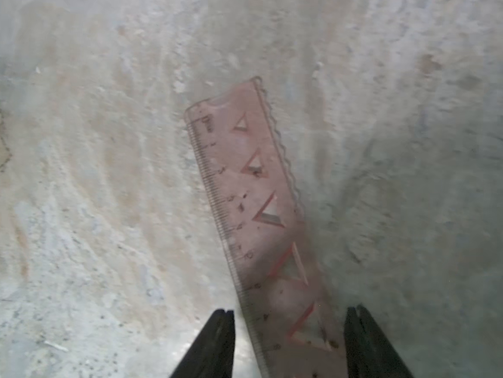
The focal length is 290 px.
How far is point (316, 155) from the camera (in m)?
0.106
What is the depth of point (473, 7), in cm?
10.0
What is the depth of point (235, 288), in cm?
10.8
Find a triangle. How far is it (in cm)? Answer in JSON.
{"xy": [269, 214], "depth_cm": 10.7}
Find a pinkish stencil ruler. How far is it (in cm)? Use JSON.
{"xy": [295, 331], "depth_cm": 10.3}
